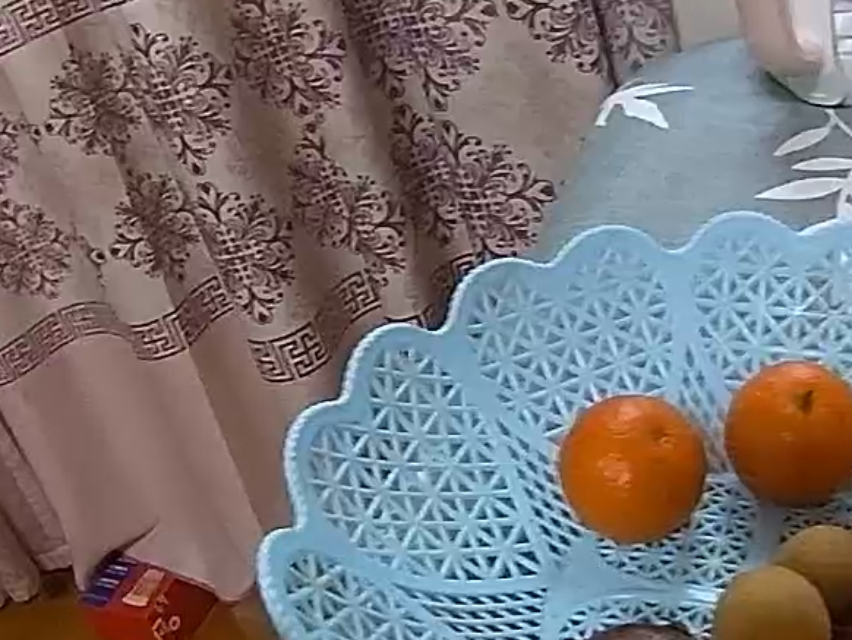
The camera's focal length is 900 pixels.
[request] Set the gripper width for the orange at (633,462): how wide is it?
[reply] For the orange at (633,462), the width is 3.8 centimetres.
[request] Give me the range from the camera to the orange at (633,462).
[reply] The distance from the camera to the orange at (633,462) is 21.6 centimetres.
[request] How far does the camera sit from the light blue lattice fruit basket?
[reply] The image puts the light blue lattice fruit basket at a depth of 21.7 centimetres.
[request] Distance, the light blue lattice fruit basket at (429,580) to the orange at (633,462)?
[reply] The distance separating the light blue lattice fruit basket at (429,580) and the orange at (633,462) is roughly 5.8 centimetres.
